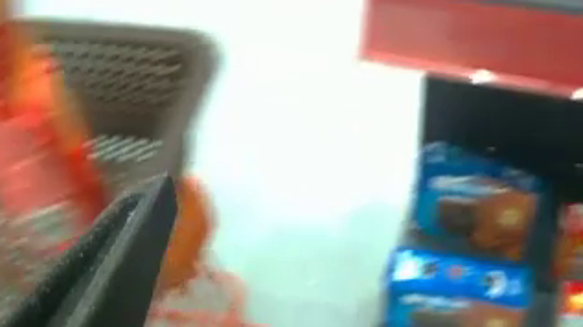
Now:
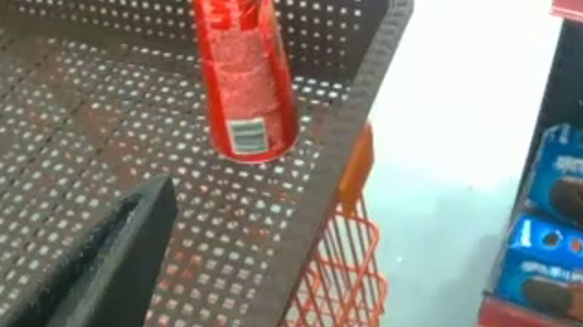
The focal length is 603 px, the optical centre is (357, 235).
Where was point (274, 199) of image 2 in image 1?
hidden
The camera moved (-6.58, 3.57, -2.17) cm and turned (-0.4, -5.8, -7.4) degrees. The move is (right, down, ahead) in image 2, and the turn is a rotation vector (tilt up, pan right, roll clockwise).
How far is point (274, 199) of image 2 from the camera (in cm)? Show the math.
Match in image 1: hidden, so can't triangulate
Depth ~ 40.8 cm
